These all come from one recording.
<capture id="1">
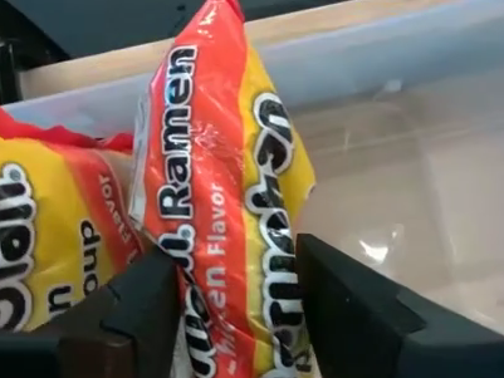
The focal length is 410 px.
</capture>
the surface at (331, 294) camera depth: 8.3 centimetres.
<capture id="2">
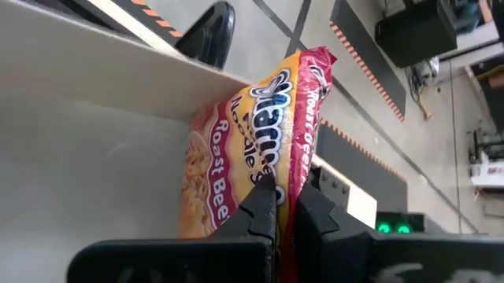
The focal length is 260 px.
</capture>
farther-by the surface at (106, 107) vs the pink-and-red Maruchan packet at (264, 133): 6.5 centimetres.
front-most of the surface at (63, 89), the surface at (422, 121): The surface at (63, 89).
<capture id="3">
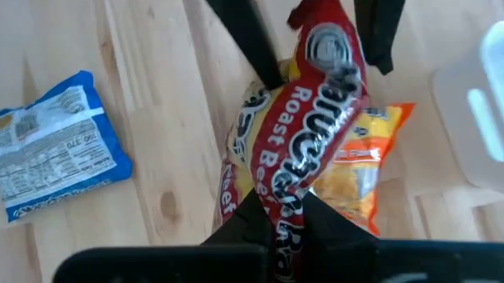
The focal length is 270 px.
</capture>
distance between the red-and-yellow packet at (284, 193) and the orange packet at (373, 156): 17.2 centimetres.
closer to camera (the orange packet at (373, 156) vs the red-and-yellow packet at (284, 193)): The red-and-yellow packet.
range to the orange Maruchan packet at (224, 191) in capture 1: 8.9 centimetres.
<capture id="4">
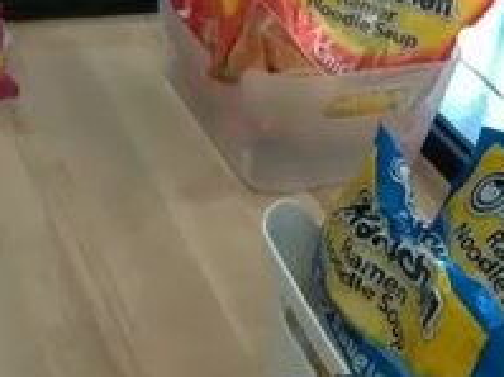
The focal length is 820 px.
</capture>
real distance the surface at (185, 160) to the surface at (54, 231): 10.5 centimetres.
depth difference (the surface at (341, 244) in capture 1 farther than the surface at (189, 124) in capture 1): 10.2 centimetres.
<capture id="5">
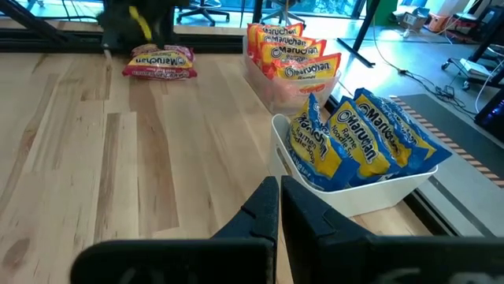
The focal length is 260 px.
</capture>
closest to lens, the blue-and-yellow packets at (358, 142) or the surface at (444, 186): The blue-and-yellow packets at (358, 142).
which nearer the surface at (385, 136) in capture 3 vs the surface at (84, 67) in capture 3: The surface at (385, 136) in capture 3.
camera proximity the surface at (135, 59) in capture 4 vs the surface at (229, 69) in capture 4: The surface at (229, 69) in capture 4.
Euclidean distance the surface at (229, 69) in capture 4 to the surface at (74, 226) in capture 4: 12.8 centimetres.
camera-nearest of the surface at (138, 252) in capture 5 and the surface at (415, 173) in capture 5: The surface at (138, 252) in capture 5.
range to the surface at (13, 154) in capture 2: 13.8 centimetres.
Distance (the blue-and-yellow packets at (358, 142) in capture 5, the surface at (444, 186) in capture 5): 173.9 centimetres.
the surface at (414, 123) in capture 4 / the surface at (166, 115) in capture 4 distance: 16.6 centimetres.
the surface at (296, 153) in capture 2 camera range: 9.6 centimetres.
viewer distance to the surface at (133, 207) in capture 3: 28.3 centimetres.
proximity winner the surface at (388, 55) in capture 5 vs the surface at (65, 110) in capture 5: The surface at (65, 110) in capture 5.
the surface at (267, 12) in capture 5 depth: 340.8 centimetres.
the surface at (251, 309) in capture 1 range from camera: 8.6 centimetres.
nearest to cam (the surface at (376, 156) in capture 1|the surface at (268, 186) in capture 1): The surface at (268, 186) in capture 1.
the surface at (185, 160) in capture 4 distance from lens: 51.8 centimetres.
